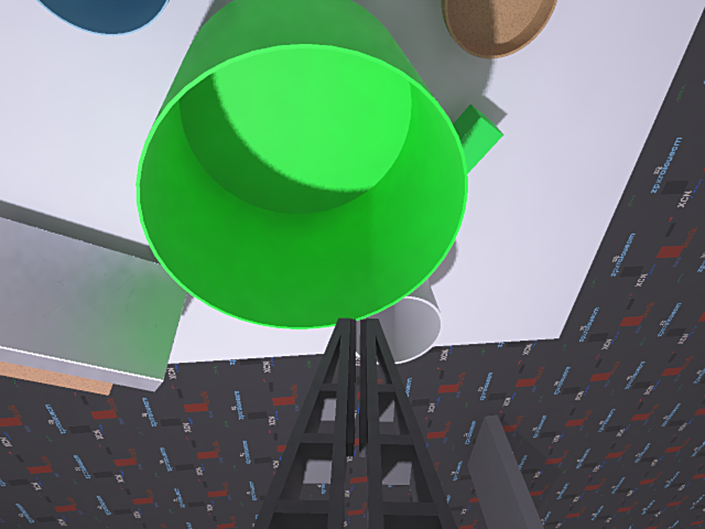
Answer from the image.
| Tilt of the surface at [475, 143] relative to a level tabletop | 0 degrees |
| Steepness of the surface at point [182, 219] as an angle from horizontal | 90 degrees |
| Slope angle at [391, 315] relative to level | 90 degrees |
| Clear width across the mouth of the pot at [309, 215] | 7.6 in |
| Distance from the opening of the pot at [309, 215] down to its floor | 5.9 in |
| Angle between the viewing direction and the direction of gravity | 39 degrees |
